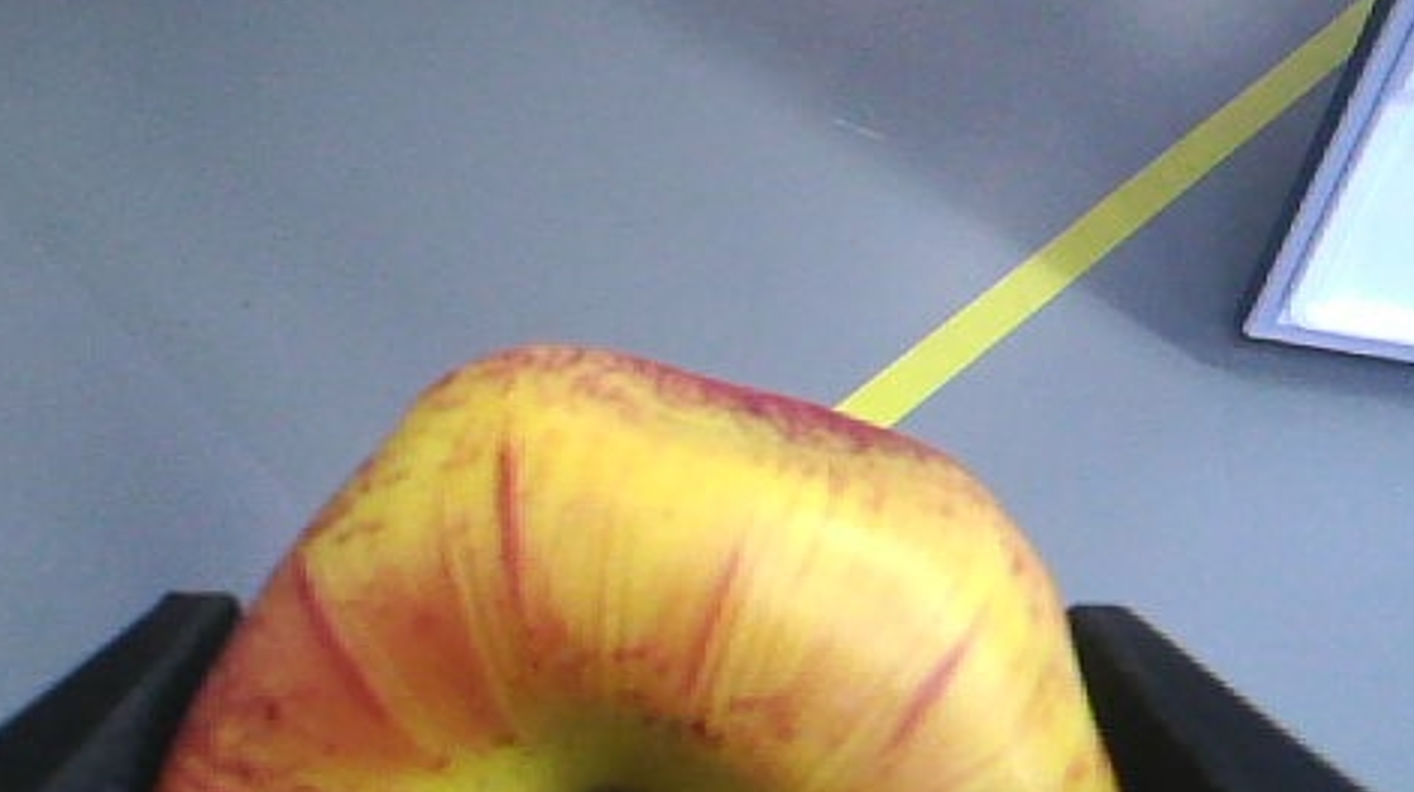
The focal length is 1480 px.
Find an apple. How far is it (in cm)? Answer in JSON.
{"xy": [640, 757], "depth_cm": 9.9}
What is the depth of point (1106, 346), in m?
1.557
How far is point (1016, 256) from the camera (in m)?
1.648
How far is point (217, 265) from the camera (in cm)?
162.1
